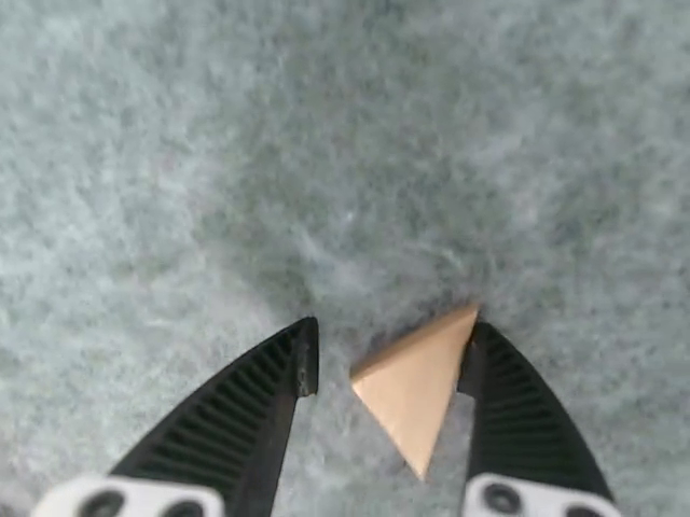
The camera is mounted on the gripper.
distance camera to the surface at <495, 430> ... 0.088 m
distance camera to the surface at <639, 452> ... 0.122 m
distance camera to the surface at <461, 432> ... 0.124 m
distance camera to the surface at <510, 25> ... 0.093 m
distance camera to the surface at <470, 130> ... 0.100 m
